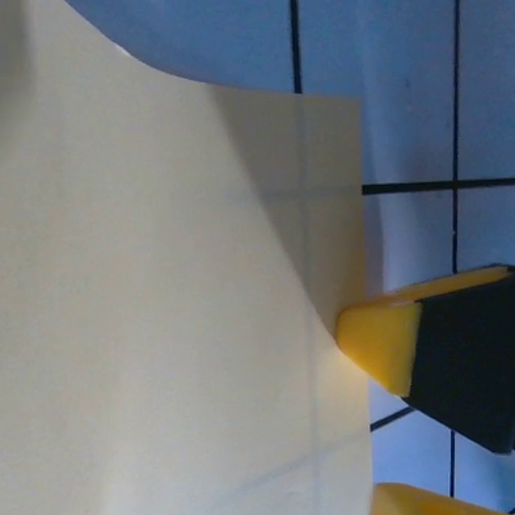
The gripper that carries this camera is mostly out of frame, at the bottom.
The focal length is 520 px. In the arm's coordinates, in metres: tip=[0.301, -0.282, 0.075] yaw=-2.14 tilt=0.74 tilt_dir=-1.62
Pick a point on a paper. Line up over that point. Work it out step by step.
Paper: at (150, 229)
Going straight down, the gripper lands at: (87, 419)
Error right in the image ≈ 0.021 m
Error up in the image ≈ 0.053 m
Image right, in the arm's axes = (cos(yaw), sin(yaw)) = (cos(-2.14), sin(-2.14)) = (-0.539, -0.842)
Image up, in the arm's axes = (-sin(yaw), cos(yaw)) = (0.842, -0.539)
Move = error right · image right + error up · image up = 0.021 · (-0.539, -0.842) + 0.053 · (0.842, -0.539) = (0.033, -0.046) m
Goal = tip + move = (0.301, -0.282) + (0.033, -0.046) = (0.334, -0.328) m
Distance to move = √(0.033² + (-0.046)²) = 0.057 m
Lined up before moving (within 0.02 m)? 0.057 ≥ 0.02, so no
